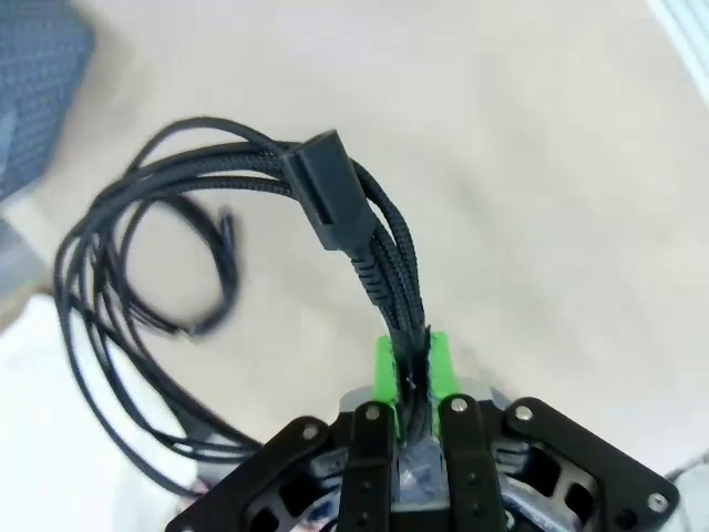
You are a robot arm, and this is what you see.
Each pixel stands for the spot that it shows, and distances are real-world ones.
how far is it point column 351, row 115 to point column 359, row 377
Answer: Roughly 24.2 centimetres
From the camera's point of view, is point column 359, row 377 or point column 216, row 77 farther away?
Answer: Point column 359, row 377
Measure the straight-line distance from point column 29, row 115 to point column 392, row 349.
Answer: Roughly 34.8 centimetres
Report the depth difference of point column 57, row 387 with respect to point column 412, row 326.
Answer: Roughly 22.5 centimetres
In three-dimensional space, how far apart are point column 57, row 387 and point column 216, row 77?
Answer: Roughly 37.9 centimetres
